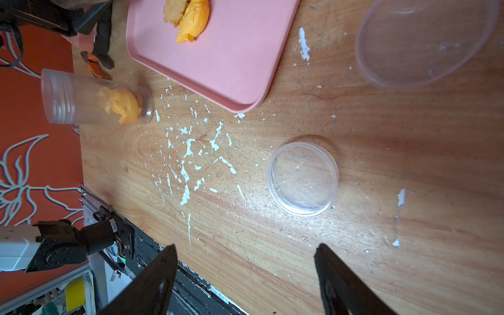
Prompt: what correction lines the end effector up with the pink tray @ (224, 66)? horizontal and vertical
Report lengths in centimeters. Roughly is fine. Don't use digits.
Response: left three centimetres, up eight centimetres

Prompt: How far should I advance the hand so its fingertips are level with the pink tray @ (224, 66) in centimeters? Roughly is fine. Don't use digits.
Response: seventeen centimetres

